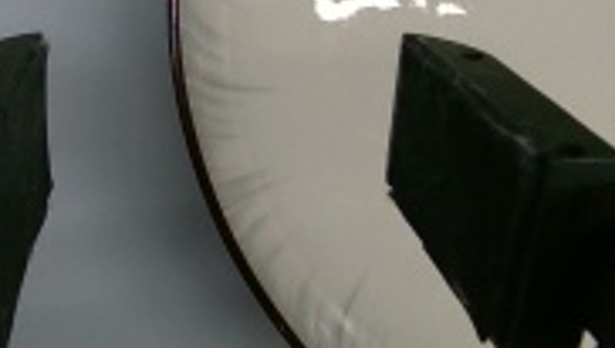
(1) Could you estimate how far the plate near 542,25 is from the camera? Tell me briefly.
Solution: The plate near 542,25 has a depth from the camera of 19.4 cm.
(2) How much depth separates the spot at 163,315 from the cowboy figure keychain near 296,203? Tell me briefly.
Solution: This image doesn't seem to have a cowboy figure keychain in it.
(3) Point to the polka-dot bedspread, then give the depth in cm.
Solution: I can't find the polka-dot bedspread in this picture.
